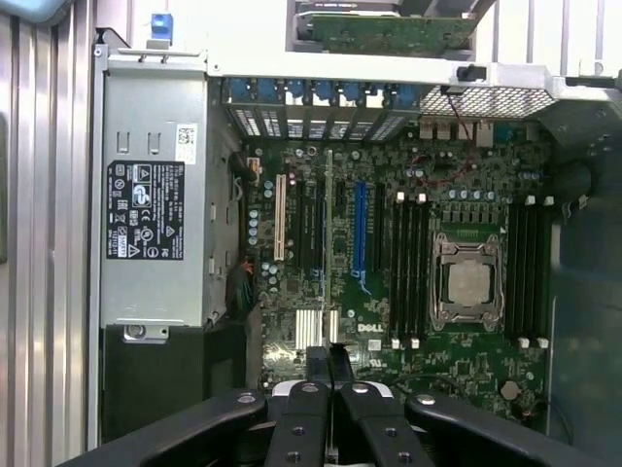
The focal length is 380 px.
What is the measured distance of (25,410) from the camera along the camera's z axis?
1.341 ft

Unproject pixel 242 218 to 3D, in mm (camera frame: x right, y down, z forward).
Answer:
(-69, -20, 391)

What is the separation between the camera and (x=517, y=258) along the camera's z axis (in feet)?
1.325

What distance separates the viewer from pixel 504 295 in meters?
0.404

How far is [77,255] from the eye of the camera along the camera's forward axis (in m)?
0.411

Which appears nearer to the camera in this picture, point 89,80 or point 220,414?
point 220,414

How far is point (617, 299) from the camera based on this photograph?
0.321 metres

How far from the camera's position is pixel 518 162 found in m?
0.402

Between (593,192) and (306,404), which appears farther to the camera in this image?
(593,192)

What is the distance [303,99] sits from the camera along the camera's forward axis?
287 mm

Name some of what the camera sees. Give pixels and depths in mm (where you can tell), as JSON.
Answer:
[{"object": "motherboard", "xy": [389, 321], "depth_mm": 398}, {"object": "ram", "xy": [328, 271]}]

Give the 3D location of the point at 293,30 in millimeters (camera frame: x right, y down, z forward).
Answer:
(-17, -203, 373)

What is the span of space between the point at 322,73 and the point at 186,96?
0.090 m

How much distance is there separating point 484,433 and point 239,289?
26.2 cm

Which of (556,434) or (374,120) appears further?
(556,434)

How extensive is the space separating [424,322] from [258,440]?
1.096 ft

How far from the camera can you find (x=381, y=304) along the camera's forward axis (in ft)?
1.317

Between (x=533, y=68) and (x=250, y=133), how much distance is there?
241mm
